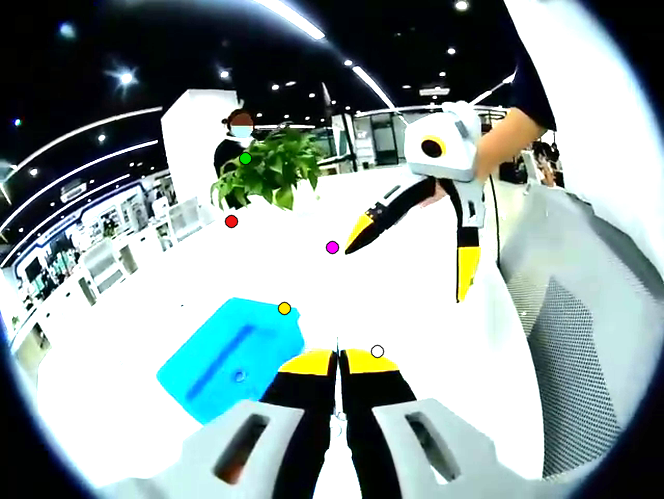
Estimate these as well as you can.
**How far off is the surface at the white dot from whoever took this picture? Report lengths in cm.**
22.7

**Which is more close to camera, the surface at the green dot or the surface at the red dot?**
surface at the green dot

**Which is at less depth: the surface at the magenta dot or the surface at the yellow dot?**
surface at the yellow dot

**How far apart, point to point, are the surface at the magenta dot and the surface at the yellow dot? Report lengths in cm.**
27.5

